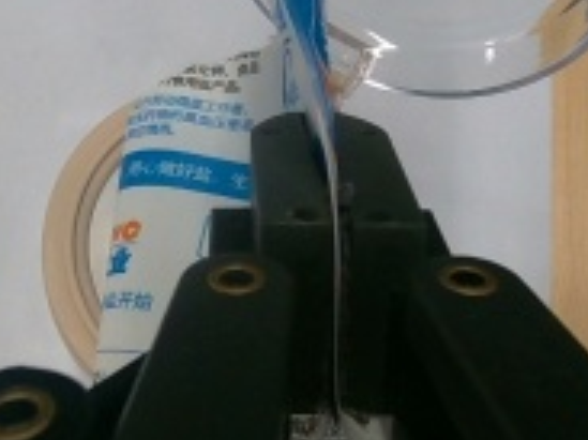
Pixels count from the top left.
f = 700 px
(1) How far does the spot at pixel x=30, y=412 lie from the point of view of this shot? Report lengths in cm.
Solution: about 6.2 cm
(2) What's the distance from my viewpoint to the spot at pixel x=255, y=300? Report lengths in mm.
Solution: about 76 mm
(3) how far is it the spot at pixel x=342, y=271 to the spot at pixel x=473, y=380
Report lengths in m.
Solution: about 0.027 m
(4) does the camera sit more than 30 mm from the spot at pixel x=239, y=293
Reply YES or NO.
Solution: YES
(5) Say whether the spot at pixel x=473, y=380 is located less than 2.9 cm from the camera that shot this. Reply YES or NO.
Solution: NO
